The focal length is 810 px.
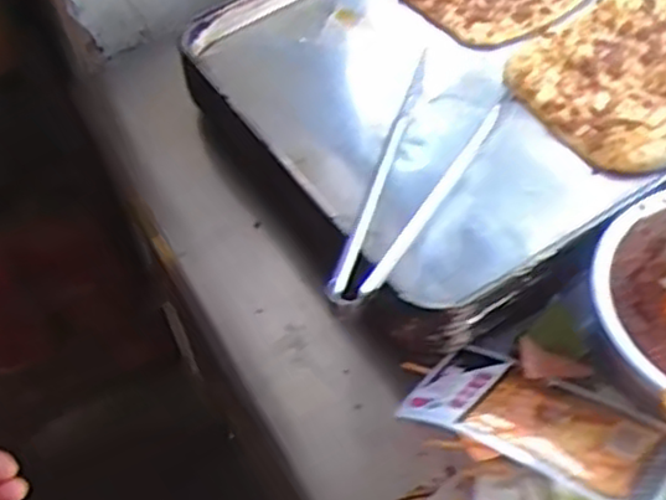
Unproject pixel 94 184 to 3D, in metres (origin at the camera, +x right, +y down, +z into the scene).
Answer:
(-0.325, -0.089, 1.102)

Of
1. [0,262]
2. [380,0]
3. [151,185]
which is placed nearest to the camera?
[380,0]

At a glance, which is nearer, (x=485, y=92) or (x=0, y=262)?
(x=485, y=92)

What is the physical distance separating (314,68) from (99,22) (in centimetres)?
24.4

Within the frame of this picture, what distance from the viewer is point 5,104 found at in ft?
3.290

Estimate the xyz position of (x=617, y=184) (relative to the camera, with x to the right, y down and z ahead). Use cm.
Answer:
(22.9, -5.2, 67.0)

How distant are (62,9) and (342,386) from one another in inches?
19.47

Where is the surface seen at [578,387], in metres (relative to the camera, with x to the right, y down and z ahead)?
(0.180, 0.101, 0.598)

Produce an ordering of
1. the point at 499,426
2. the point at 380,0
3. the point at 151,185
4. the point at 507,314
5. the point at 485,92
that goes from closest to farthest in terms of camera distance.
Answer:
the point at 499,426
the point at 507,314
the point at 485,92
the point at 380,0
the point at 151,185

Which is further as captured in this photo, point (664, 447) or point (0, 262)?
point (0, 262)

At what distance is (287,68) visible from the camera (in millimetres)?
787

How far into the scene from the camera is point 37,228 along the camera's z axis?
1110 mm

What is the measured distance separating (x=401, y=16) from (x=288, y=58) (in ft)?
0.387

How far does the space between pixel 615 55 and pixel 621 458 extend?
0.381 metres

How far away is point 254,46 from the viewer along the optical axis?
0.788 metres

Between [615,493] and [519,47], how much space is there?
0.418m

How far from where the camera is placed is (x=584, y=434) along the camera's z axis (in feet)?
1.793

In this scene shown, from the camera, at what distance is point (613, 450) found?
53.5cm

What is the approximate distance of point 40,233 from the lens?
43.94 inches

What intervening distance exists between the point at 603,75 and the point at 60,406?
1.131 m

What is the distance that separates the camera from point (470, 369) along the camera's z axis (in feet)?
1.971

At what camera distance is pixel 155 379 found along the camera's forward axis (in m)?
1.506

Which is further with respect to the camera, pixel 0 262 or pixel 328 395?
pixel 0 262
